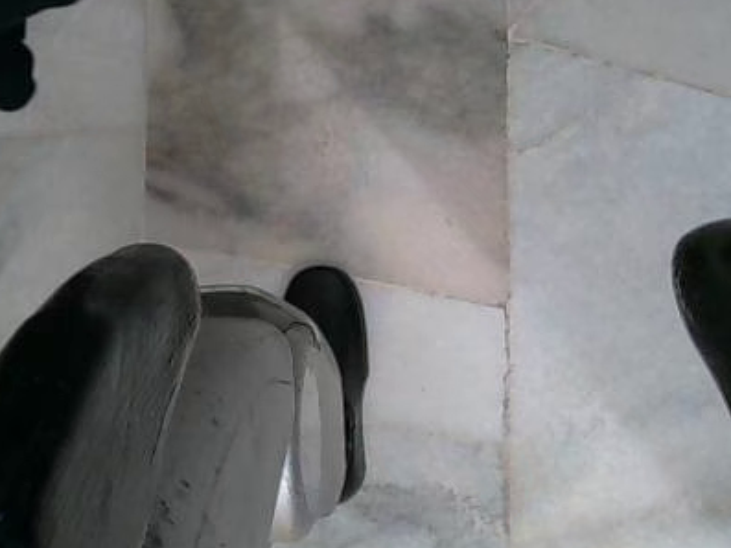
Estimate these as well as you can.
Check if the marble floor at (337,79) is closer to camera than pixel (127,350). Write 1 for yes and 0 for no.
Answer:
0
In the actual world, pixel (299,107) is how far from the marble floor at (337,79), in cm?
Answer:
4.0 centimeters
Looking at this photo, what's the depth of pixel (553,133), in cm?
Answer:
62.0 centimeters
Estimate how far from the lens pixel (315,116) is. [cm]
Answer:
61.9 centimeters
Tell me the distance from the camera to pixel (299,107). [cm]
Answer:
61.9 centimeters
Tell me how far into the scene pixel (52,429) sits, measured from the camera. [cm]
Answer:
6.1 centimeters
How far do you reckon pixel (459,322) is from pixel (127,350), in cm?
Answer:
55.8 centimeters
Tell me the distance from the viewpoint to pixel (492,46). [cm]
Answer:
61.8 centimeters
